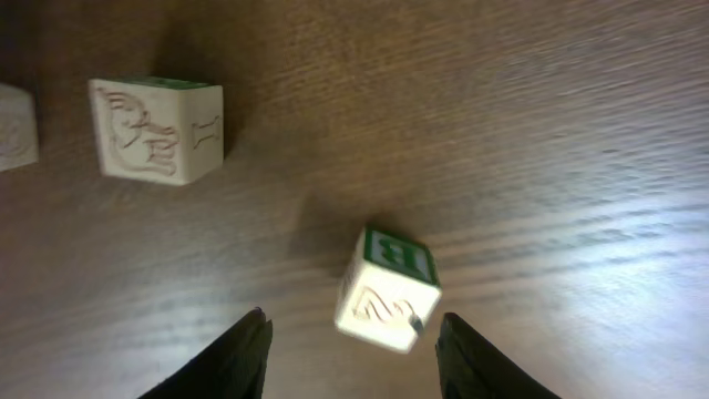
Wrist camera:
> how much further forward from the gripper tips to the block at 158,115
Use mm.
About 38 millimetres along the axis.
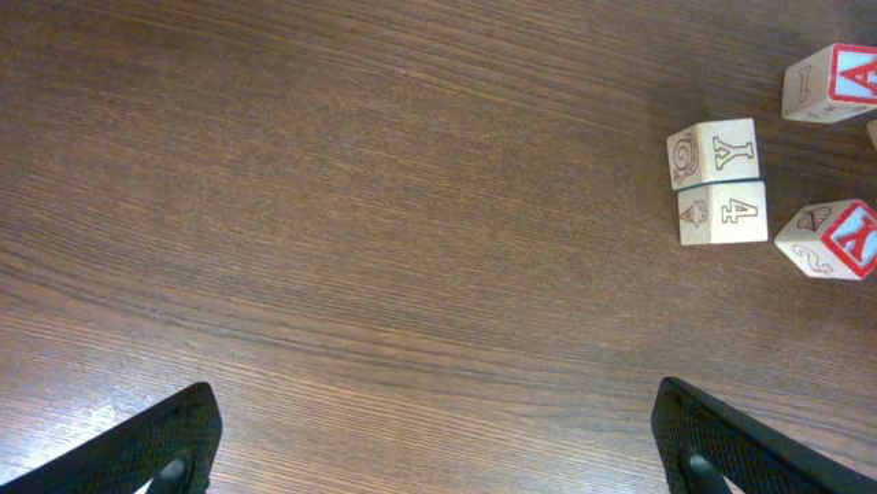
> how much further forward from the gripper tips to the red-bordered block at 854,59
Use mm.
About 174 millimetres along the axis.
